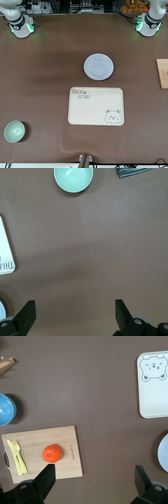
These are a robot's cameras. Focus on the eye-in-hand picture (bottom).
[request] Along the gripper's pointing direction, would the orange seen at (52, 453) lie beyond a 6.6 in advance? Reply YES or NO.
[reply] YES
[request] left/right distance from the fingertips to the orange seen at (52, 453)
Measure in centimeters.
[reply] left 20.0
